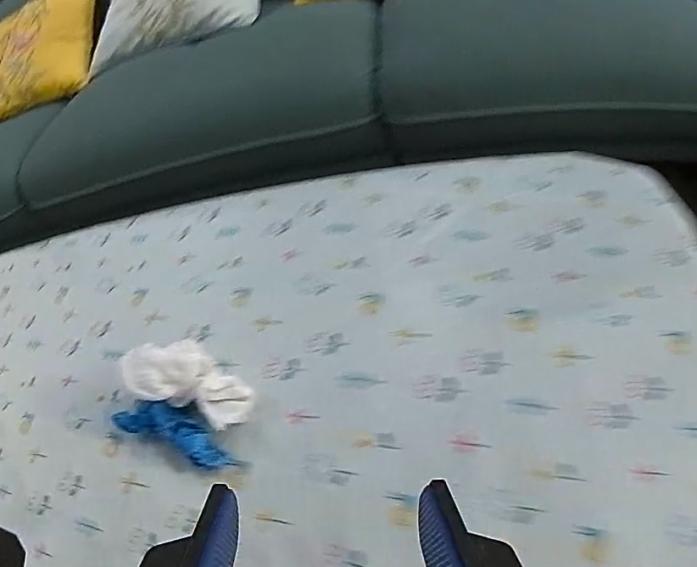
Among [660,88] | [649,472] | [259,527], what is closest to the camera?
[649,472]

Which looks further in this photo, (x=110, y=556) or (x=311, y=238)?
(x=311, y=238)

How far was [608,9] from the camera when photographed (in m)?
0.710

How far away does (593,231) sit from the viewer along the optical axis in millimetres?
346

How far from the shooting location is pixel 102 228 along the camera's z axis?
0.497 m

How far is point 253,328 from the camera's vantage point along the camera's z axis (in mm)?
354

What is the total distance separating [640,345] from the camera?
0.277 m

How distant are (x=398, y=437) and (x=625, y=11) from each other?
0.816 meters

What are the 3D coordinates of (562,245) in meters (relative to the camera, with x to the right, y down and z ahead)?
(0.147, -0.030, 0.343)

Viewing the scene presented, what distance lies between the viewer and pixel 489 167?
418 millimetres

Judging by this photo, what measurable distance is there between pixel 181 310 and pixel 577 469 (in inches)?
11.54

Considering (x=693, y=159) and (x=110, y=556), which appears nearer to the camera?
(x=110, y=556)

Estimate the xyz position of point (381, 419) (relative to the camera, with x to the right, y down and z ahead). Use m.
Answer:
(0.018, 0.075, 0.285)

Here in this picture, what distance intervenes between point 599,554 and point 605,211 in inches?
9.66

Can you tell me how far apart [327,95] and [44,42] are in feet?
2.686

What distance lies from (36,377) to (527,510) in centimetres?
37.8

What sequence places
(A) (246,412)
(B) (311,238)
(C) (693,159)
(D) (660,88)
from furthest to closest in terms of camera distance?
(C) (693,159) > (D) (660,88) > (B) (311,238) > (A) (246,412)

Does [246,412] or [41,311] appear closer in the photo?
[246,412]

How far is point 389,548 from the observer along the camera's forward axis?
0.765 feet

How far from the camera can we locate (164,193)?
863 mm

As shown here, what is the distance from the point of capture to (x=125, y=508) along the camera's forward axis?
279 millimetres

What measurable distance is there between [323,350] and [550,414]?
0.143 metres

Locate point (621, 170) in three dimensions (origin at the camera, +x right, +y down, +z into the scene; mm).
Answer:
(223, -100, 386)
